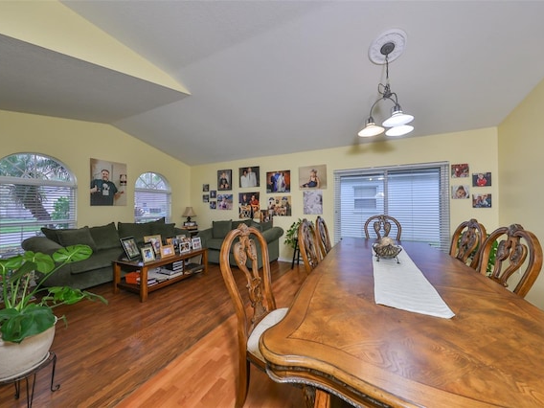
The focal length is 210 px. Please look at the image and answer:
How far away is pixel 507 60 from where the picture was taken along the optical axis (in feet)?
6.57

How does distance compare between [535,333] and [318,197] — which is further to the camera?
[318,197]

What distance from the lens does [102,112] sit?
361cm

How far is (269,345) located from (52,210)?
474 centimetres

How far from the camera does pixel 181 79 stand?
2.83m

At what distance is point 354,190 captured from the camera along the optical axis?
393 cm

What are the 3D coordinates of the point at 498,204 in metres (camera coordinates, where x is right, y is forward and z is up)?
(3.25, 2.96, -0.01)

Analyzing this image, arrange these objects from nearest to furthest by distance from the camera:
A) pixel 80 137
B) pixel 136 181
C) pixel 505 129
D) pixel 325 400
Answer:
pixel 325 400 → pixel 505 129 → pixel 80 137 → pixel 136 181

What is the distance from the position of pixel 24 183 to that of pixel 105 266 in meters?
1.87

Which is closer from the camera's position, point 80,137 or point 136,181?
point 80,137

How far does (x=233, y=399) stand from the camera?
51.2 inches

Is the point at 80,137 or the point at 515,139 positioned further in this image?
the point at 80,137

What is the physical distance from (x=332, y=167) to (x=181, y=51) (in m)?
2.89

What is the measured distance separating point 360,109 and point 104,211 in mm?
4865

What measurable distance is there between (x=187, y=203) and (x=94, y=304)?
3.47 metres

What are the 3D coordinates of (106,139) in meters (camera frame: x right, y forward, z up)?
(-3.22, 4.23, 1.26)

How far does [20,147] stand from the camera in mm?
3302

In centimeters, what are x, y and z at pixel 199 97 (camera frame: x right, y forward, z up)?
(-104, 311, 155)

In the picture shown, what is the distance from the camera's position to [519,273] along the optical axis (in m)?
2.61

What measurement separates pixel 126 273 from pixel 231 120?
280cm

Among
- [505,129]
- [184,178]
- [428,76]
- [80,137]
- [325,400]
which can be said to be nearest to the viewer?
[325,400]

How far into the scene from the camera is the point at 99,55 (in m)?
2.32

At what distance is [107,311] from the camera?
237 cm
